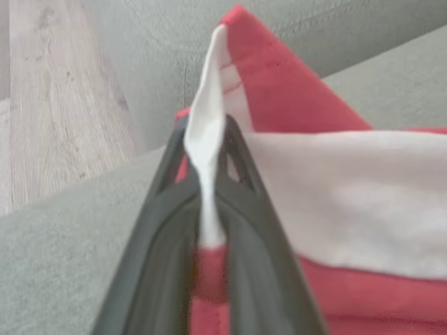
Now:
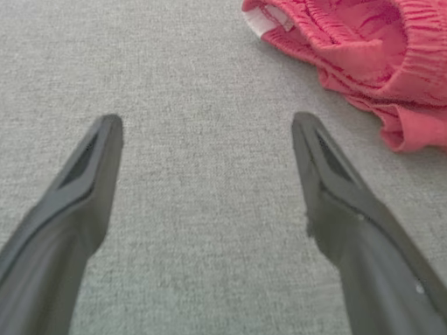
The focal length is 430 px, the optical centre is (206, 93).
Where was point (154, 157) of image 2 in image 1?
out of view
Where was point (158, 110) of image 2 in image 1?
out of view
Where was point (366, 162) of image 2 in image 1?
out of view
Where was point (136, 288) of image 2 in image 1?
out of view
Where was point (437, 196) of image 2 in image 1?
out of view
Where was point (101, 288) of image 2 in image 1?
out of view
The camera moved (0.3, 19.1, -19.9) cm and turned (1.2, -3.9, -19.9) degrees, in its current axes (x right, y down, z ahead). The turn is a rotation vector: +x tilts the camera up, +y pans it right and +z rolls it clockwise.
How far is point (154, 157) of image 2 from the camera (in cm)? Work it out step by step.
Same point in image 1: out of view, so can't triangulate
Depth ≈ 18.2 cm
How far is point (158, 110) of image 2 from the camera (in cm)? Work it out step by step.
Same point in image 1: out of view, so can't triangulate
Depth ≈ 20.3 cm
